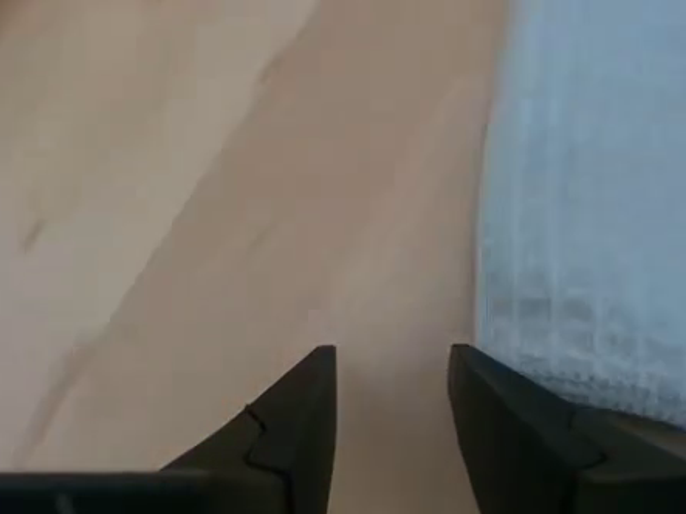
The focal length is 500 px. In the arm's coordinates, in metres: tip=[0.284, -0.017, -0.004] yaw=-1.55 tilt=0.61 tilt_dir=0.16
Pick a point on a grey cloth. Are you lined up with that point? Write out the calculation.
Grey cloth: pixel (660, 270)
Spot straight below the gripper: (396, 377)
Offset right in the image ≈ 0.061 m
Offset up in the image ≈ 0.023 m
Image right, in the arm's axes = (cos(yaw), sin(yaw)) = (cos(-1.55), sin(-1.55)) = (0.021, -1.000)
Image up, in the arm's axes = (-sin(yaw), cos(yaw)) = (1.000, 0.021)
Move = offset right × image right + offset up × image up = 0.061 × (0.021, -1.000) + 0.023 × (1.000, 0.021) = (0.024, -0.061) m
Target = tip + move = (0.284, -0.017) + (0.024, -0.061) = (0.308, -0.078) m
Length of the move = √(0.024² + (-0.061)²) = 0.066 m
Lined up (within 0.02 m)? 0.066 ≥ 0.02, so no
